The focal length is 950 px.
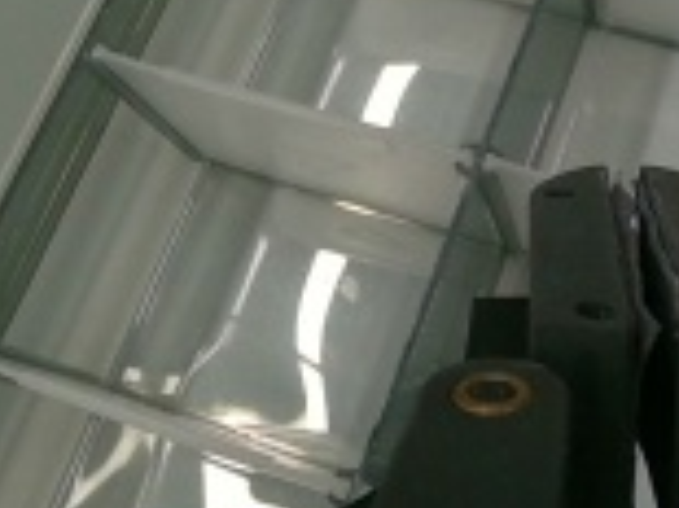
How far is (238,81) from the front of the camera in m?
0.197

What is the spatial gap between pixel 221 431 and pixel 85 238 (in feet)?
0.179

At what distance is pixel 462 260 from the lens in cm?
14.0

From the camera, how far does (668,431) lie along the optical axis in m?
0.080

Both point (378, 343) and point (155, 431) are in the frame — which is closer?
point (155, 431)

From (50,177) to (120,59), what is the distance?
21 mm

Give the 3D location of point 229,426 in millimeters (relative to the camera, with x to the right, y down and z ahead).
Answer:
(-18, 30, 176)

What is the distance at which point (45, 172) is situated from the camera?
158 mm

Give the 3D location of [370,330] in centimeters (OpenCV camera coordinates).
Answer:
(0.6, 1.4, 17.4)

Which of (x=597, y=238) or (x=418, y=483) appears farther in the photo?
(x=597, y=238)

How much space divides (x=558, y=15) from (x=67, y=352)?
0.353 feet

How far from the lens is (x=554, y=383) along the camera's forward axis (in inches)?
2.86

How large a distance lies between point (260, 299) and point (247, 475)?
0.031 metres

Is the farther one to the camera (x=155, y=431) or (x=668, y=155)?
(x=668, y=155)

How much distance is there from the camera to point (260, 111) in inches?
5.88

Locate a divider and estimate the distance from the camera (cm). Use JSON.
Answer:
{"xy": [291, 155], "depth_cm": 16.6}

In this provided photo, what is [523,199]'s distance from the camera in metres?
0.141

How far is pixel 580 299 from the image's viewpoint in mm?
82
